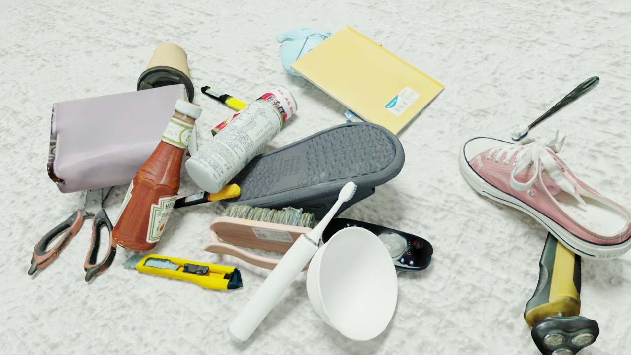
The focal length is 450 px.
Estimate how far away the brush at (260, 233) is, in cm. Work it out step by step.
Edges: (204, 249), (316, 222)
Real size parallel to the image plane ≈ 14.6 cm
Size in the image = √((316 - 204)² + (249 - 222)²) = 115 px
Depth = focal length · real size / size in the image = 450 · 14.6 / 115 = 57.1 cm
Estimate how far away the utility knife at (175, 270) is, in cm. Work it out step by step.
Edges: (124, 261), (241, 280)
Real size parallel to the image plane ≈ 15.4 cm
Size in the image = √((241 - 124)² + (280 - 261)²) = 119 px
Depth = focal length · real size / size in the image = 450 · 15.4 / 119 = 58.2 cm
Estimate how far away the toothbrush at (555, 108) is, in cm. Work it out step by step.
Edges: (511, 139), (599, 77)
Real size parallel to the image plane ≈ 15.5 cm
Size in the image = √((599 - 511)² + (139 - 77)²) = 108 px
Depth = focal length · real size / size in the image = 450 · 15.5 / 108 = 64.6 cm
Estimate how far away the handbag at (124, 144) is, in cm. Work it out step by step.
Edges: (51, 120), (187, 99)
Real size parallel to the image plane ≈ 20.7 cm
Size in the image = √((187 - 51)² + (120 - 99)²) = 138 px
Depth = focal length · real size / size in the image = 450 · 20.7 / 138 = 67.5 cm
